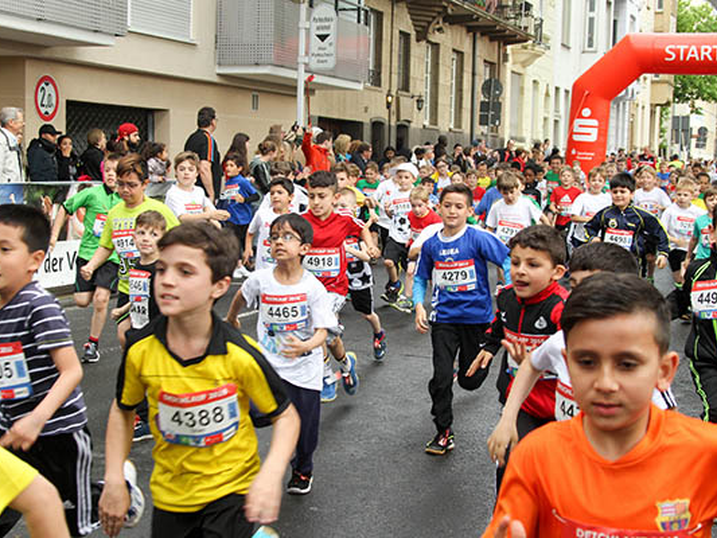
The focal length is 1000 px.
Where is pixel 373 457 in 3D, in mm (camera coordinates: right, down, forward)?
(94, 1202, 6331)

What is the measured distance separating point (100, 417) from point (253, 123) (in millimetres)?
16710

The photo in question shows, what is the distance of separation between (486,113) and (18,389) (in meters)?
23.3

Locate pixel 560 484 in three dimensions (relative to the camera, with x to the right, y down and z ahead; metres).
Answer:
(0.49, 0.53, 2.42)

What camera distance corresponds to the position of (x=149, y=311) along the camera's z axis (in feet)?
22.5

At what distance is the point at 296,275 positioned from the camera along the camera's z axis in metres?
5.84

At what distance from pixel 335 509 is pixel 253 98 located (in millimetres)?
18477

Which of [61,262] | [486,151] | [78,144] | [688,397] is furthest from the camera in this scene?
[486,151]

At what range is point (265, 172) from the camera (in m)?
14.6

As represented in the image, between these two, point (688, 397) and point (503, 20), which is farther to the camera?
point (503, 20)

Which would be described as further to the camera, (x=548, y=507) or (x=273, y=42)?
(x=273, y=42)

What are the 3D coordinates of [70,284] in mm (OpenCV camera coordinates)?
(-3565, 192, 12388)

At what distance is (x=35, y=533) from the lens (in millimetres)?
2539

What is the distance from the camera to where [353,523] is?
5161mm

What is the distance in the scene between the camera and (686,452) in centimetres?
241

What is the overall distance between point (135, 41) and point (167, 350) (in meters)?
16.1

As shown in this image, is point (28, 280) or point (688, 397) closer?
point (28, 280)

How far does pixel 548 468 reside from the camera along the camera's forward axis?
8.02 feet

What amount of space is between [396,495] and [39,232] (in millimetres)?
2611

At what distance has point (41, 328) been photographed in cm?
393

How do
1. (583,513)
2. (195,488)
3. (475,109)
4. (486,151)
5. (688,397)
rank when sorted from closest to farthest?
(583,513)
(195,488)
(688,397)
(486,151)
(475,109)

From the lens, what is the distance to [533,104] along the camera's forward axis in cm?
4333

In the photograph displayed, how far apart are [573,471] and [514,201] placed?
9.02 m
